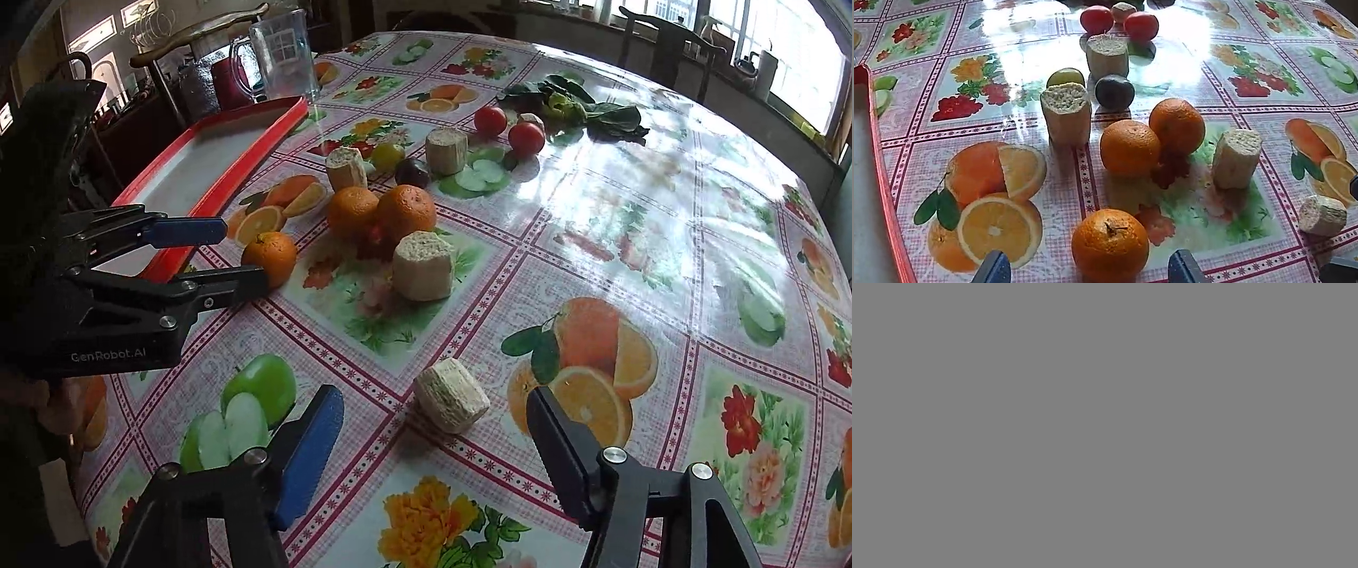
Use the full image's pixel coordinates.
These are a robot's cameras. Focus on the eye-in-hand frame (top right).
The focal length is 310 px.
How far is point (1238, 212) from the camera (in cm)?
16.5
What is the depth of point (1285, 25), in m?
0.33
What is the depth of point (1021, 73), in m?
0.25
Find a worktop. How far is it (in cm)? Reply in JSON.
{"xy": [1254, 12], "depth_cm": 33.9}
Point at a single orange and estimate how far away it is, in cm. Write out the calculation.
Location: (1110, 246)
Opposite edges: (1071, 244), (1148, 250)
Size in pixels = √((1148 − 1071)² + (250 − 244)²) = 77 px
Physical size ≈ 3.4 cm
Distance = focal length × physical size ÷ size in pixels = 310 × 3.4 ÷ 77 = 13.7 cm
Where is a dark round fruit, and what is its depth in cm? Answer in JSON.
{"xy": [1114, 92], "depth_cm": 20.4}
